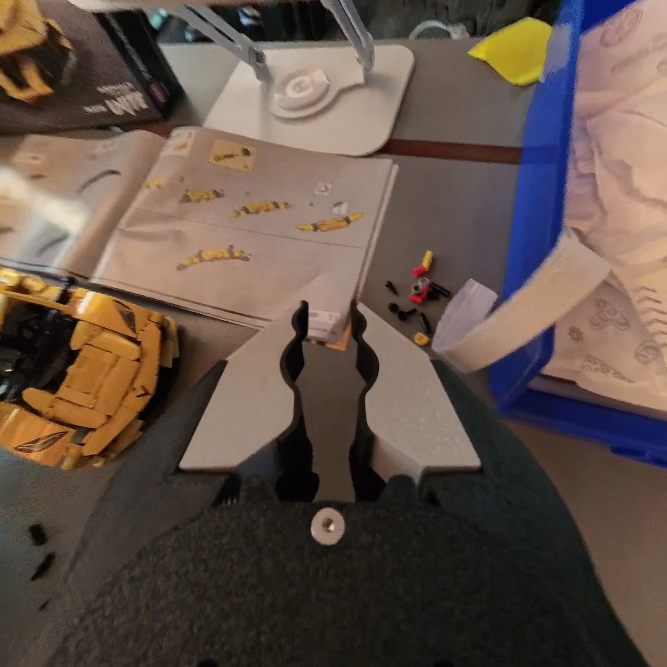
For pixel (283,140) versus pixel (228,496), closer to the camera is pixel (228,496).
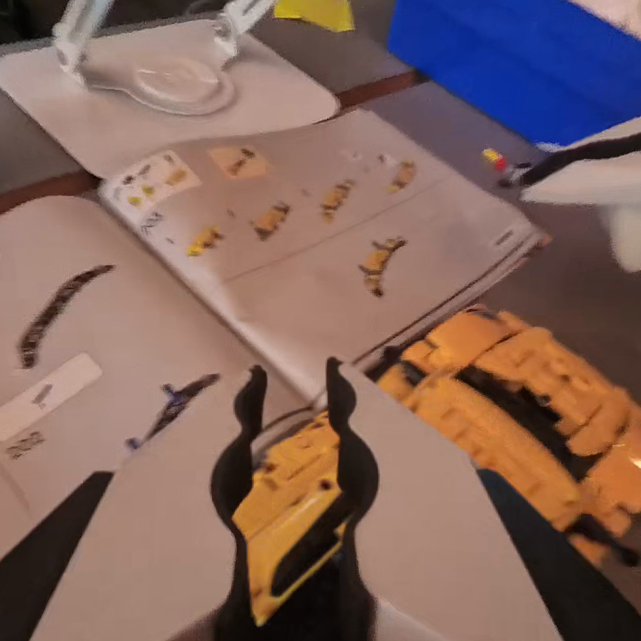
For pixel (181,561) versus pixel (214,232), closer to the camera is pixel (181,561).
